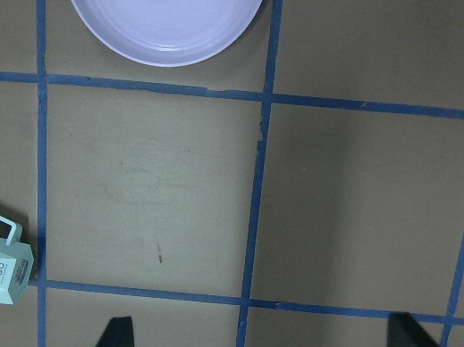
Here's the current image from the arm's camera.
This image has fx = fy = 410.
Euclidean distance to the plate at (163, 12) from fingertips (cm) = 35.1
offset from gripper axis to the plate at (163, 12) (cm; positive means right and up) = [-7.8, 19.2]
